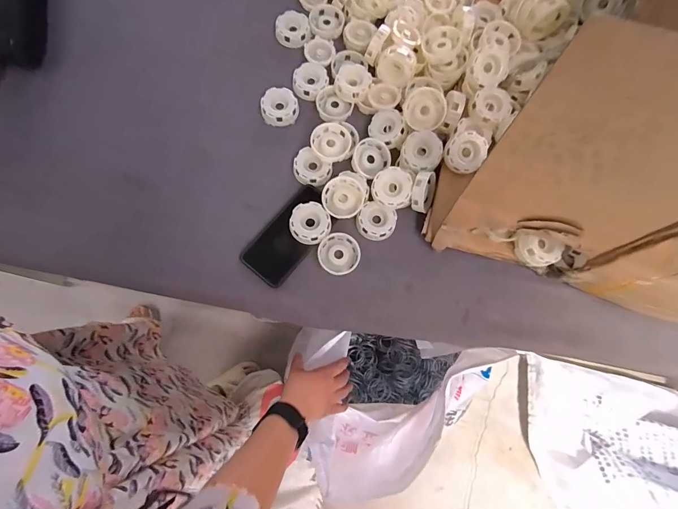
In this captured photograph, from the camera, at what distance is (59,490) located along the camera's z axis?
20.9cm

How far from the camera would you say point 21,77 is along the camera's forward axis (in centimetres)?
55.6

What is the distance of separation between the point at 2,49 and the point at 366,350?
82.4 centimetres

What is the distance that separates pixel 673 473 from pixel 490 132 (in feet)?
3.534

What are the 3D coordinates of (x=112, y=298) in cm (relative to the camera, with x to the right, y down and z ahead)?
(-72.7, 14.3, 110.3)

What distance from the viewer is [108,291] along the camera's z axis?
1108 mm

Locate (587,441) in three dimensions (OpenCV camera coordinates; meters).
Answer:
(0.655, 0.492, 0.907)

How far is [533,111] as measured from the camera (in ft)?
0.894

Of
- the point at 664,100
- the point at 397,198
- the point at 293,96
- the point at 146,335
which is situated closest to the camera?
the point at 664,100

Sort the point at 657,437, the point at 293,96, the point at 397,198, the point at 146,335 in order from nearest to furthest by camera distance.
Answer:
the point at 397,198 < the point at 293,96 < the point at 146,335 < the point at 657,437

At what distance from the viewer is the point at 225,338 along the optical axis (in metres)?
1.079

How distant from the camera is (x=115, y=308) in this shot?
1.092 m

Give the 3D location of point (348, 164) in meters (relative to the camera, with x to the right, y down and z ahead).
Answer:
(0.015, -0.141, 0.541)

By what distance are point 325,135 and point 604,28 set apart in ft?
1.265

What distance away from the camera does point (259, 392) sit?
824 millimetres

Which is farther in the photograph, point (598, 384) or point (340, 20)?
point (598, 384)

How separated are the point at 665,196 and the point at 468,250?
0.767 feet

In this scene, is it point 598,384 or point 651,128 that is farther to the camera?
point 598,384

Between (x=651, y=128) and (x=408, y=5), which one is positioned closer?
(x=651, y=128)

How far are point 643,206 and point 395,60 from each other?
388 millimetres

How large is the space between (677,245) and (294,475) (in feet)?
2.667

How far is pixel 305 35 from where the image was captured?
23.34 inches

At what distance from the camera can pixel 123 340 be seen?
26.88 inches
